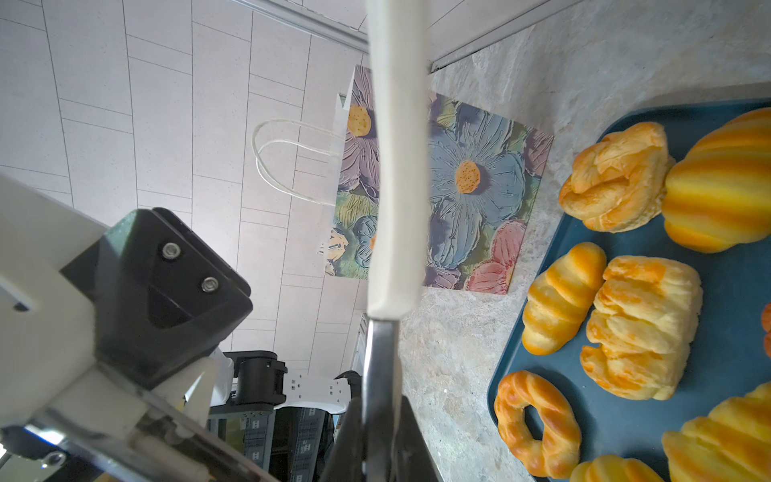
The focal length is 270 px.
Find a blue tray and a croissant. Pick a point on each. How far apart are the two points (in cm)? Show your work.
Blue tray: pixel (622, 425), depth ≈ 25.2 cm
Croissant: pixel (563, 290), depth ≈ 28.5 cm
Offset across the image ≈ 11.9 cm
Depth offset = 28.5 - 25.2 = 3.3 cm
Distance = sqrt(offset across the image^2 + depth offset^2) = sqrt(11.9^2 + 3.3^2) = 12.3 cm
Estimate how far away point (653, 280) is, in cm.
21.0
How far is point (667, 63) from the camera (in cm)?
25.4
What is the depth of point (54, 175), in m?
0.635
